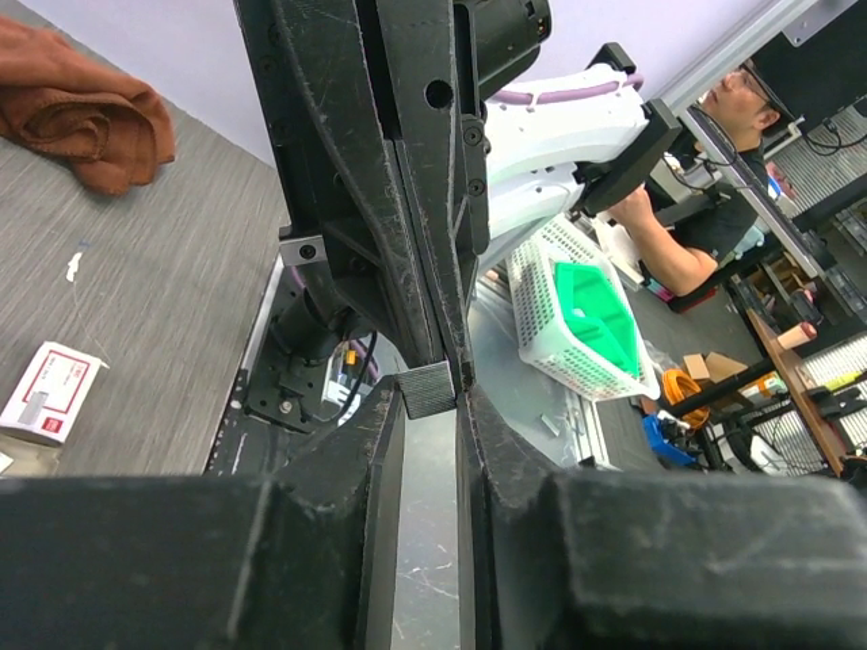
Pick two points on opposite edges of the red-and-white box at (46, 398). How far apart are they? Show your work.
Actual span ≈ 7.0 cm
Opposite edges: (27, 439), (71, 348)
Span in the image = √((71 − 27)² + (439 − 348)²) = 101 px
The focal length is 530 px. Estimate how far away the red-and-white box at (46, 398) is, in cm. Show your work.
Distance from the camera = focal length × actual span / span in the image = 530 × 7.0 / 101 = 36.7 cm
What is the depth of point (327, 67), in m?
0.142
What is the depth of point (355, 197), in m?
0.140
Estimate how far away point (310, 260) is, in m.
0.198
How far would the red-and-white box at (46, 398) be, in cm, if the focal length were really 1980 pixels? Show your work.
Distance from the camera = focal length × actual span / span in the image = 1980 × 7.0 / 101 = 137.2 cm
